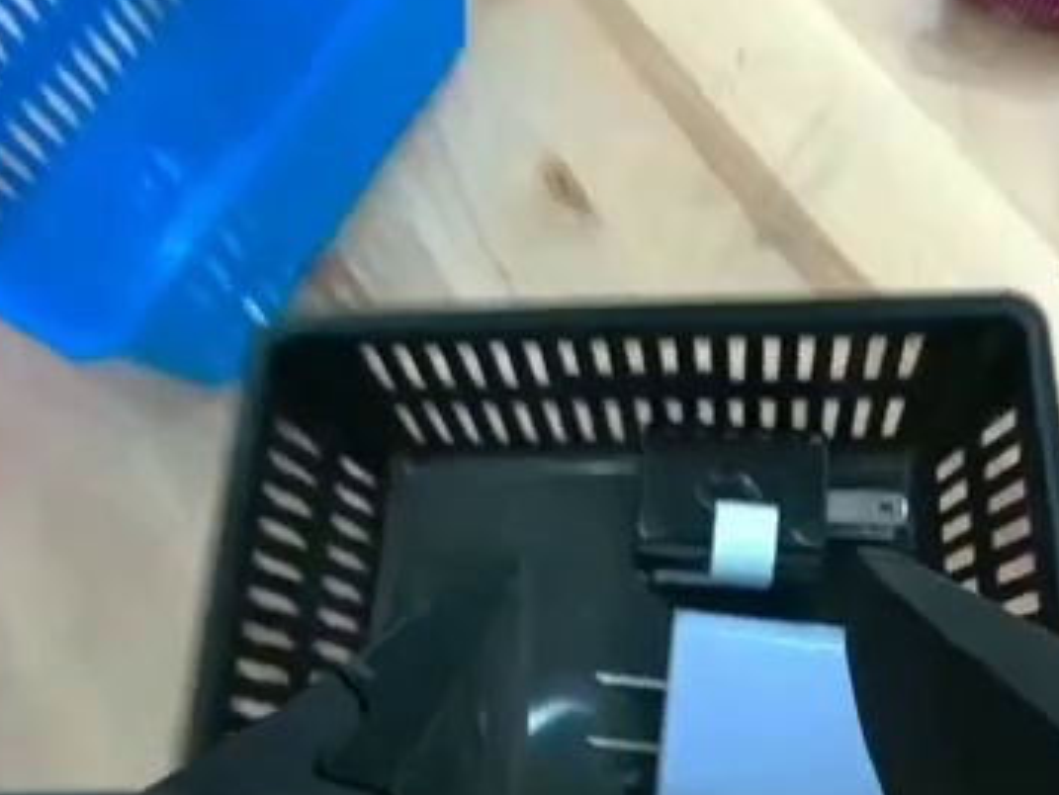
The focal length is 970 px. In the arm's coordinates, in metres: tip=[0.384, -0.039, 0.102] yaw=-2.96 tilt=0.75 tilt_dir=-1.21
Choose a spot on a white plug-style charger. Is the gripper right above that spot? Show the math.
White plug-style charger: at (754, 722)
Going straight down, the gripper lands at: (741, 684)
Error right in the image ≈ 0.002 m
Error up in the image ≈ -0.006 m
Image right, in the arm's axes = (cos(yaw), sin(yaw)) = (cos(-2.96), sin(-2.96)) = (-0.984, -0.181)
Image up, in the arm's axes = (-sin(yaw), cos(yaw)) = (0.181, -0.984)
Move = error right × image right + error up × image up = 0.002 × (-0.984, -0.181) + (-0.006) × (0.181, -0.984) = (-0.003, 0.006) m
New position = tip + move = (0.384, -0.039) + (-0.003, 0.006) = (0.381, -0.033) m
Distance to move = √((-0.003)² + 0.006²) = 0.007 m
Lined up (within 0.02 m)? 0.007 < 0.02, so yes
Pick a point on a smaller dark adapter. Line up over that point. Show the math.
Smaller dark adapter: at (731, 508)
Going straight down, the gripper lands at: (741, 684)
Error right in the image ≈ -0.001 m
Error up in the image ≈ 0.034 m
Image right, in the arm's axes = (cos(yaw), sin(yaw)) = (cos(-2.96), sin(-2.96)) = (-0.984, -0.181)
Image up, in the arm's axes = (-sin(yaw), cos(yaw)) = (0.181, -0.984)
Move = error right × image right + error up × image up = -0.001 × (-0.984, -0.181) + 0.034 × (0.181, -0.984) = (0.007, -0.033) m
New position = tip + move = (0.384, -0.039) + (0.007, -0.033) = (0.391, -0.072) m
Distance to move = √(0.007² + (-0.033)²) = 0.034 m
Lined up before the move (within 0.02 m)? 0.034 ≥ 0.02, so no
